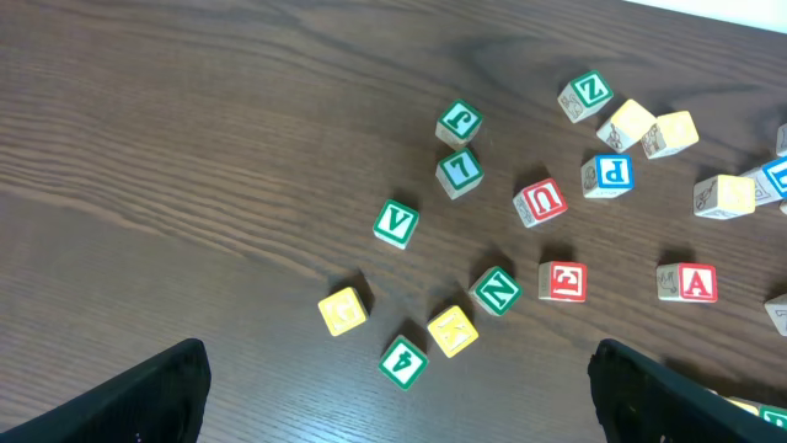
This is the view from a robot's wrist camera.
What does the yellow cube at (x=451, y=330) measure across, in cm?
3.0 cm
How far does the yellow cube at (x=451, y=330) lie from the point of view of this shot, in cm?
31.7 cm
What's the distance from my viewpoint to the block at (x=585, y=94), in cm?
35.5 cm
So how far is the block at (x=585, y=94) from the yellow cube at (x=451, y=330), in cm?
23.9 cm
